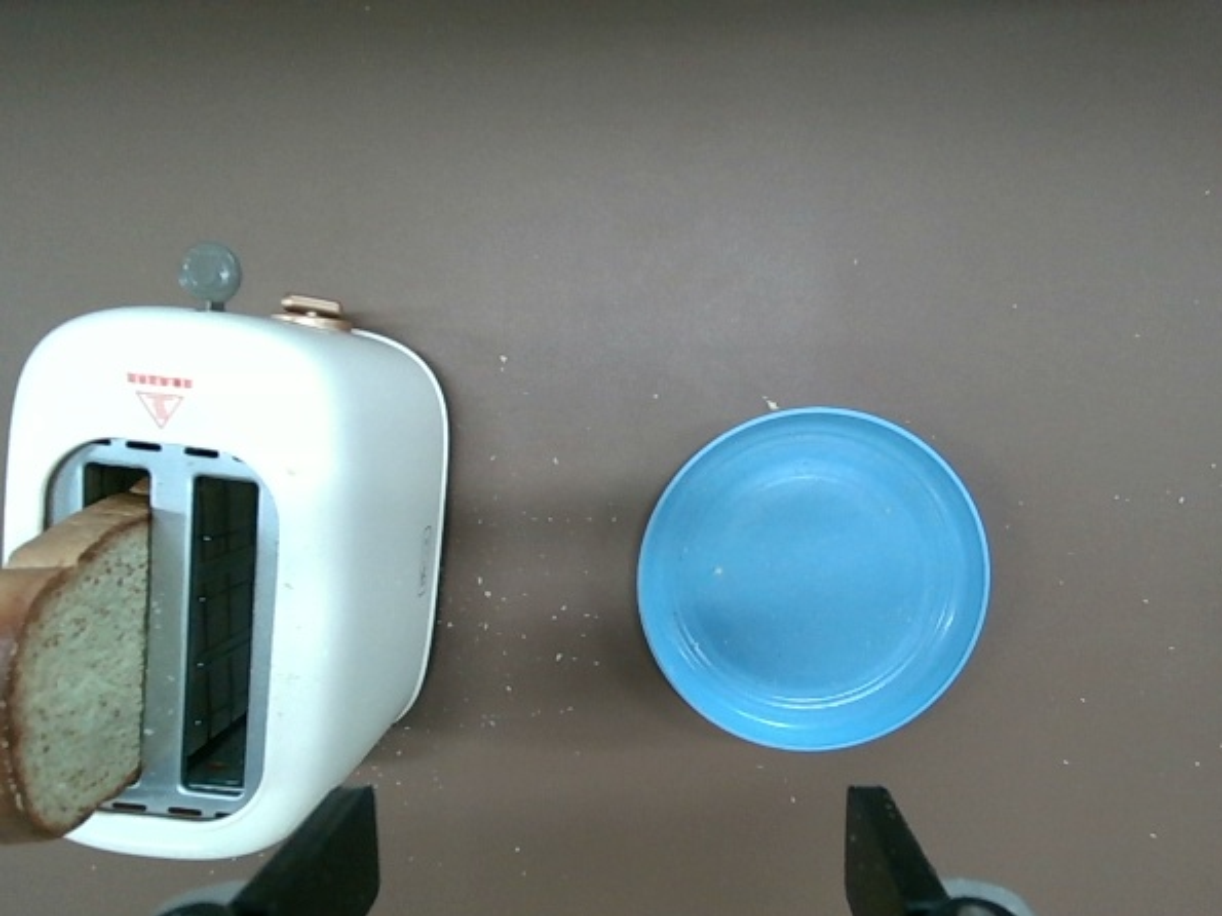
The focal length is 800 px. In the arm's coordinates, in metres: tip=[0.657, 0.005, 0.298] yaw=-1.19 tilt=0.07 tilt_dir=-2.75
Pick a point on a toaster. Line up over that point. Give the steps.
Toaster: pixel (284, 432)
Going straight down, the gripper lands at: (645, 532)
Offset right in the image ≈ -0.130 m
Offset up in the image ≈ 0.068 m
Image right, in the arm's axes = (cos(yaw), sin(yaw)) = (cos(-1.19), sin(-1.19)) = (0.372, -0.928)
Image up, in the arm's axes = (-sin(yaw), cos(yaw)) = (0.928, 0.372)
Move = offset right × image right + offset up × image up = -0.130 × (0.372, -0.928) + 0.068 × (0.928, 0.372) = (0.015, 0.146) m
Target = tip + move = (0.657, 0.005) + (0.015, 0.146) = (0.672, 0.151) m
Length of the move = √(0.015² + 0.146²) = 0.147 m
Lined up already (within 0.02 m)? 0.147 ≥ 0.02, so no
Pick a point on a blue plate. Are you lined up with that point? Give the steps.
Blue plate: pixel (814, 559)
Going straight down, the gripper lands at: (645, 532)
Offset right in the image ≈ 0.098 m
Offset up in the image ≈ -0.022 m
Image right, in the arm's axes = (cos(yaw), sin(yaw)) = (cos(-1.19), sin(-1.19)) = (0.372, -0.928)
Image up, in the arm's axes = (-sin(yaw), cos(yaw)) = (0.928, 0.372)
Move = offset right × image right + offset up × image up = 0.098 × (0.372, -0.928) + (-0.022) × (0.928, 0.372) = (0.016, -0.099) m
Target = tip + move = (0.657, 0.005) + (0.016, -0.099) = (0.673, -0.094) m
Length of the move = √(0.016² + (-0.099)²) = 0.100 m
Lined up (within 0.02 m)? 0.100 ≥ 0.02, so no
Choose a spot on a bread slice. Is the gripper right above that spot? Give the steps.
Bread slice: pixel (74, 586)
Going straight down, the gripper lands at: (645, 532)
Offset right in the image ≈ -0.185 m
Offset up in the image ≈ 0.022 m (as if seen from straight overhead; perspective puts the point's pixel below the landing spot)
Image right, in the arm's axes = (cos(yaw), sin(yaw)) = (cos(-1.19), sin(-1.19)) = (0.372, -0.928)
Image up, in the arm's axes = (-sin(yaw), cos(yaw)) = (0.928, 0.372)
Move = offset right × image right + offset up × image up = -0.185 × (0.372, -0.928) + 0.022 × (0.928, 0.372) = (-0.048, 0.180) m
Target = tip + move = (0.657, 0.005) + (-0.048, 0.180) = (0.609, 0.185) m
Length of the move = √((-0.048)² + 0.180²) = 0.186 m
Lined up (within 0.02 m)? 0.186 ≥ 0.02, so no
